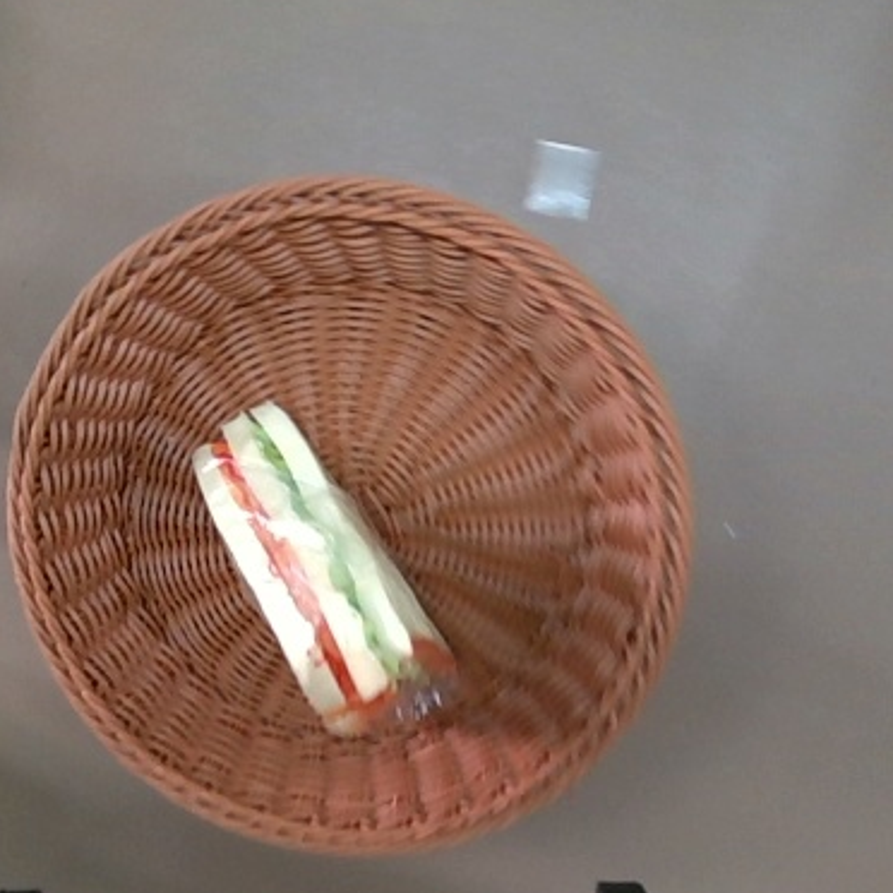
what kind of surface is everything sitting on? a plain grey surface
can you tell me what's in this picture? a wrapped sandwich lies in a round woven basket, with a small shiny clear or silvery square on the grey surface nearby.
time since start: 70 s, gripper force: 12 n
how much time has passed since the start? 70 s
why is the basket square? the basket is actually round, not square.
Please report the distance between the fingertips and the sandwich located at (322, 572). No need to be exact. 196mm.
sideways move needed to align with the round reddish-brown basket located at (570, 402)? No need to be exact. 95mm right.
